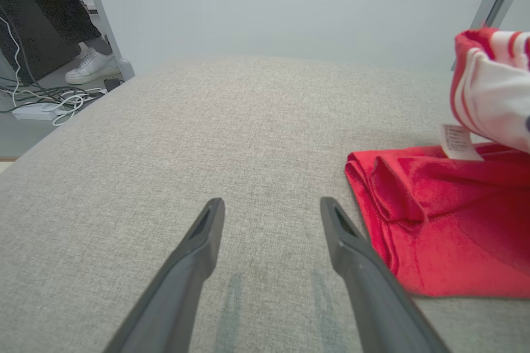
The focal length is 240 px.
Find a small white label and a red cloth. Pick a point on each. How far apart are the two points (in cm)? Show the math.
Small white label: at (452, 140), depth ≈ 15.7 cm
Red cloth: at (467, 238), depth ≈ 14.3 cm
Offset in the image plane ≈ 6.3 cm
Depth offset = 15.7 − 14.3 = 1.4 cm
Straight-line distance = √(offset in the image plane² + depth offset²) = √(6.3² + 1.4²) = 6.5 cm
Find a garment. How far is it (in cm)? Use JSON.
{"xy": [66, 12], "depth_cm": 103.7}
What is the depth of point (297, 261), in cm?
14.5
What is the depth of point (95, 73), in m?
1.148
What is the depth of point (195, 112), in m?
0.258
